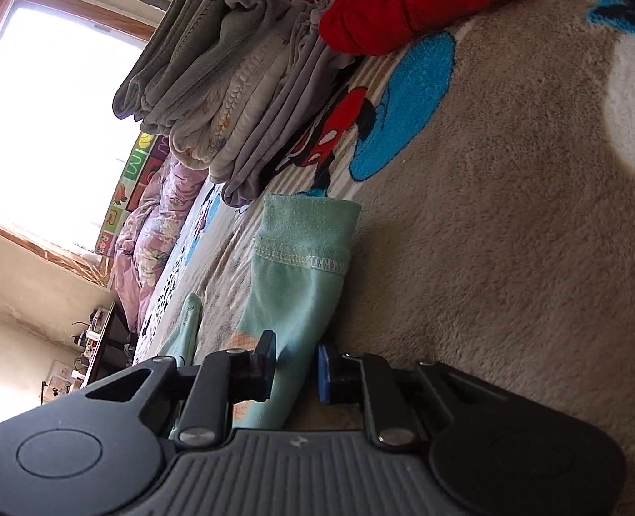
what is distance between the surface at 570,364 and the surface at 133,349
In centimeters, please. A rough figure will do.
About 211 cm, straight-line.
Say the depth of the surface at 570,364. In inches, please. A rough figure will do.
Maybe 2 in.
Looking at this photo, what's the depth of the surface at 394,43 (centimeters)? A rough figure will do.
It's about 19 cm away.
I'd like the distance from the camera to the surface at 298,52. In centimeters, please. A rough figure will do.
I'd say 27 cm.
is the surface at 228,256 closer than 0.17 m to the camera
No
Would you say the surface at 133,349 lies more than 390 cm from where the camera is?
No
